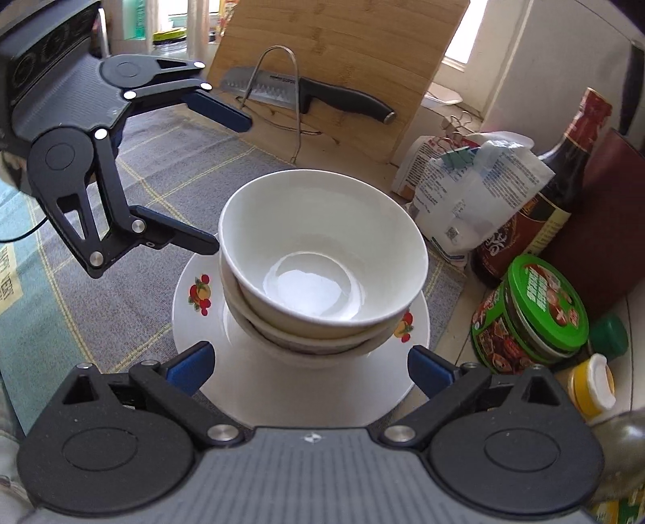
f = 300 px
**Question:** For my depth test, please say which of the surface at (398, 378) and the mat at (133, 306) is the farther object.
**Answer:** the mat at (133, 306)

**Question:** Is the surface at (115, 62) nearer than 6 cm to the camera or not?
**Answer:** no

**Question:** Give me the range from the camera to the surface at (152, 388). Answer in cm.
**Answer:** 6.9 cm

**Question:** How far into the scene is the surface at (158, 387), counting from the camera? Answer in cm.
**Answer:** 7.2 cm

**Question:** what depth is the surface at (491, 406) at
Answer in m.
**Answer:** 0.074 m

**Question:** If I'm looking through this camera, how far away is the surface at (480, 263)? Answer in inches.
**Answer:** 11.6 in

